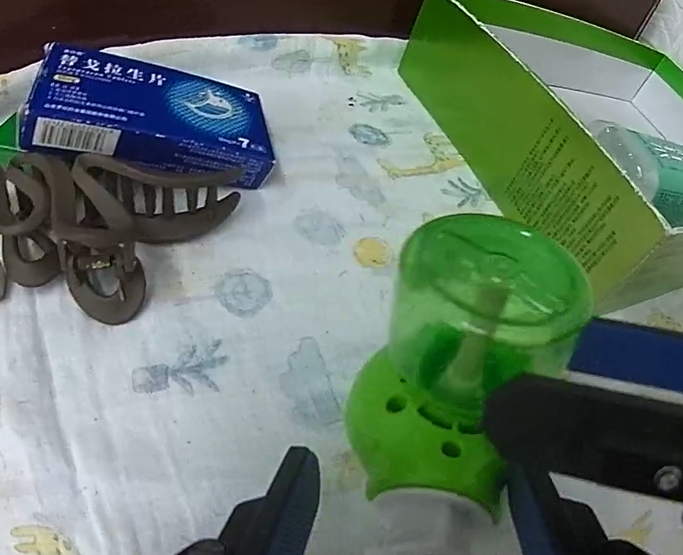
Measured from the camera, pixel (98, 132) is 6.1 inches away.
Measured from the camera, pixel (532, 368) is 3.8 inches away.
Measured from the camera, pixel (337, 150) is 9.2 inches away.
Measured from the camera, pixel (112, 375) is 5.7 inches away.
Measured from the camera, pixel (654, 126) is 14.9 inches away.
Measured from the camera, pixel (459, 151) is 10.1 inches away.
